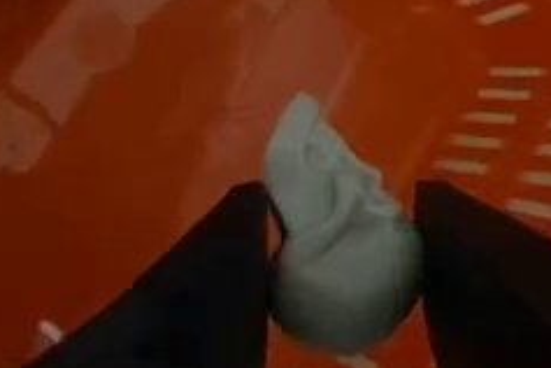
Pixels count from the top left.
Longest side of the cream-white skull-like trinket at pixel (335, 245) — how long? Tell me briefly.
Roughly 3.1 cm.
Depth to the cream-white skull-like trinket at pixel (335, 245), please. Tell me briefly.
It's roughly 9.3 cm from the lens.
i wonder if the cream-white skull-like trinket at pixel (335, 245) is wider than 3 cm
Nope.
